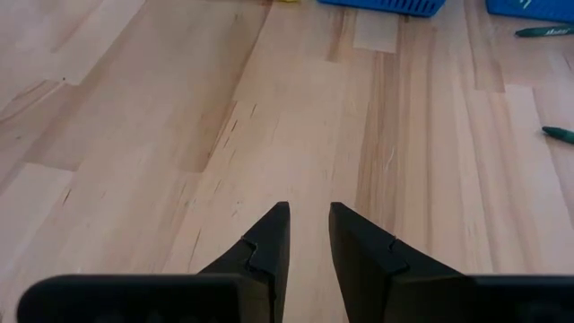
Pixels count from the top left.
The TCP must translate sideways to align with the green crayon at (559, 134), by 20 cm right.
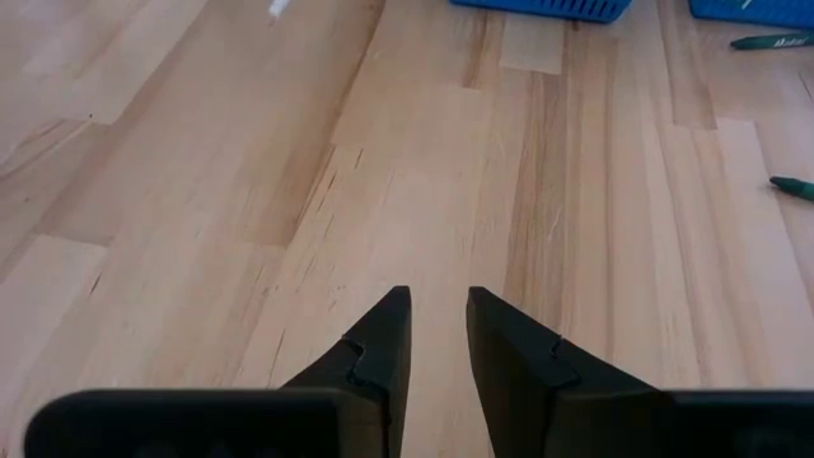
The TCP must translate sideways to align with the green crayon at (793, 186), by 20 cm right.
